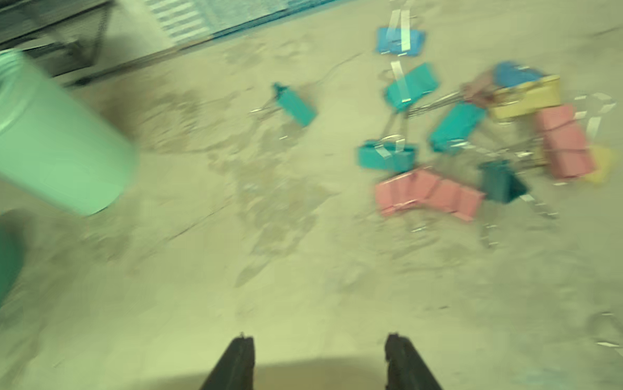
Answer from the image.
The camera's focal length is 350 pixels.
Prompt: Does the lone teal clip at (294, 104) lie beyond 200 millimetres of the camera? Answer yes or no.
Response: Yes

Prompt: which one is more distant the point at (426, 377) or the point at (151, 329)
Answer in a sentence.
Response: In terms of distance to the camera, between the point at (426, 377) and the point at (151, 329) the larger belongs to the point at (151, 329).

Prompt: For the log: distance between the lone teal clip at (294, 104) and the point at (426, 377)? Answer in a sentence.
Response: In the real scene, the lone teal clip at (294, 104) and the point at (426, 377) are separated by 314 millimetres, point to point.

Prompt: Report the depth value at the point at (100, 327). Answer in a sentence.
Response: From the lens, the point at (100, 327) is about 370 millimetres away.

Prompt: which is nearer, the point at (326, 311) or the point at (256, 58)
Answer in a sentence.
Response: Checking the point at (326, 311) against the point at (256, 58), the one with less depth is the point at (326, 311).

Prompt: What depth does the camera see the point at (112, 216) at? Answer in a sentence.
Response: From the viewpoint of this photo, the point at (112, 216) is 433 millimetres away.

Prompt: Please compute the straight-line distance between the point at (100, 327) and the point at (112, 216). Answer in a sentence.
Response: The point at (100, 327) and the point at (112, 216) sit about 120 millimetres from each other.

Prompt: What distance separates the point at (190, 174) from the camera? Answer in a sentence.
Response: The point at (190, 174) has a depth from the camera of 421 millimetres.

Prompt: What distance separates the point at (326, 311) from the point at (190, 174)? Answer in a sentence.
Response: Going straight from the point at (326, 311) to the point at (190, 174) covers 227 millimetres.

